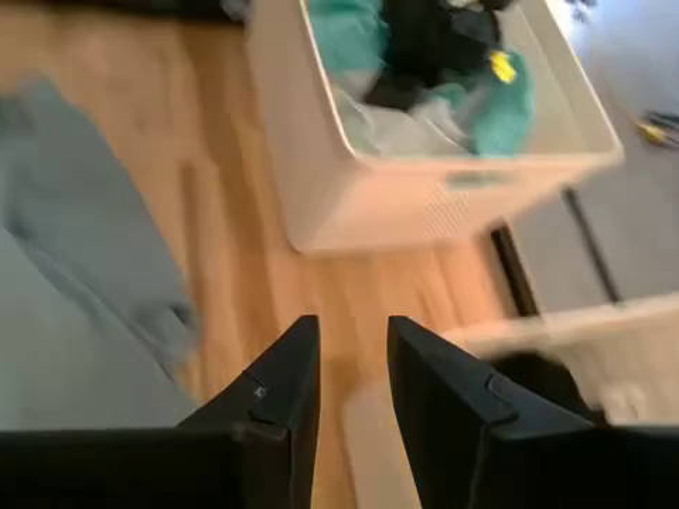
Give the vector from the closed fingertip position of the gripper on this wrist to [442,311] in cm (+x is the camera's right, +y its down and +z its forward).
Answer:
(11.8, 5.0, 45.2)

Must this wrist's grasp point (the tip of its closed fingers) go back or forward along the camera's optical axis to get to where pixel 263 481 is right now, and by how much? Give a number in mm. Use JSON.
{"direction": "back", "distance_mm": 64}

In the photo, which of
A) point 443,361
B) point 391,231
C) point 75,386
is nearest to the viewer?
point 443,361

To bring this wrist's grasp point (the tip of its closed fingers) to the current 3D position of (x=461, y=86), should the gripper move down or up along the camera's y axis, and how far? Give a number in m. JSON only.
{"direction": "up", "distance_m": 0.185}

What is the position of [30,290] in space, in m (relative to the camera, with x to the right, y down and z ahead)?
(-0.258, 0.030, 0.367)

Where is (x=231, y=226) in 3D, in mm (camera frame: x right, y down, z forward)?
(-125, -32, 523)

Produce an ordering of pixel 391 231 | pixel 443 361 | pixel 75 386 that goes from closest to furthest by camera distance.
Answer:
pixel 443 361 < pixel 75 386 < pixel 391 231

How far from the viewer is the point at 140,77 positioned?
0.56 meters

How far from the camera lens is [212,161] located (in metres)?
0.55

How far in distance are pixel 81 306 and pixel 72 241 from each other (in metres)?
0.06

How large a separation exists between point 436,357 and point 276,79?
19.63 inches

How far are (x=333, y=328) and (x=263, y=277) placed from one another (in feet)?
0.31

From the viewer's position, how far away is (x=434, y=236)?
0.57 metres

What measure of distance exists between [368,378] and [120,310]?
26.3 cm

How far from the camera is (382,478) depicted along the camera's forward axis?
41.4cm

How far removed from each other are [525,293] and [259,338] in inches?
14.10

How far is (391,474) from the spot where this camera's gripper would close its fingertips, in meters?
0.34

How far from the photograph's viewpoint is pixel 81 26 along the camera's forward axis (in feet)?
1.84

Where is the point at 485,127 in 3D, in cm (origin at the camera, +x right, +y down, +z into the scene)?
(14.0, -12.2, 45.0)

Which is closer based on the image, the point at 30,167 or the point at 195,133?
the point at 30,167

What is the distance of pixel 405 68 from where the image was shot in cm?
46.1

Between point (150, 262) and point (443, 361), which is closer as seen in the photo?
point (443, 361)

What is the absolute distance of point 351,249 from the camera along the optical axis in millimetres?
543

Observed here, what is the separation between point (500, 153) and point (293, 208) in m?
0.22

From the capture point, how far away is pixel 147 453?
0.116ft

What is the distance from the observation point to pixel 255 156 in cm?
57.3
